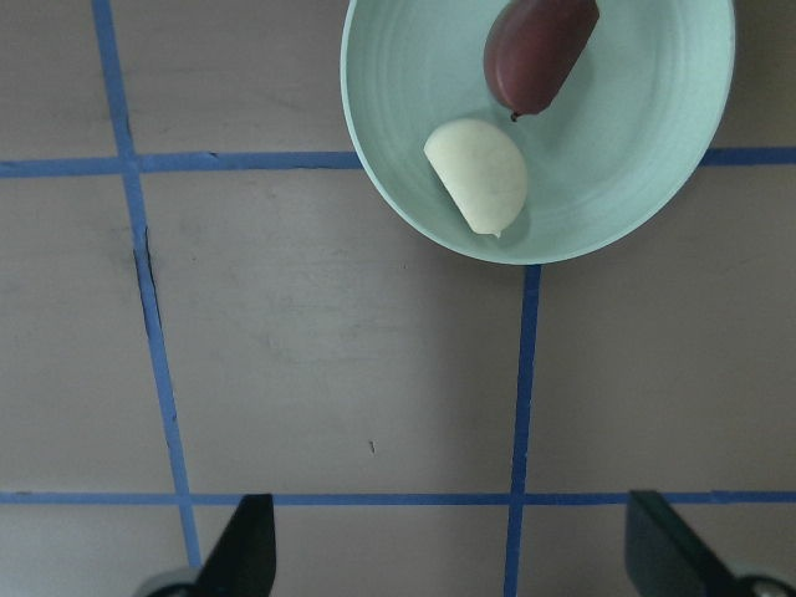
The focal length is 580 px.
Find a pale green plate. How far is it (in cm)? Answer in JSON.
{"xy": [626, 131], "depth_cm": 32.0}
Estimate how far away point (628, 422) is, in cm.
38.9
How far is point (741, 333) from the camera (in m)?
0.365
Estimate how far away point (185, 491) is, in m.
0.415
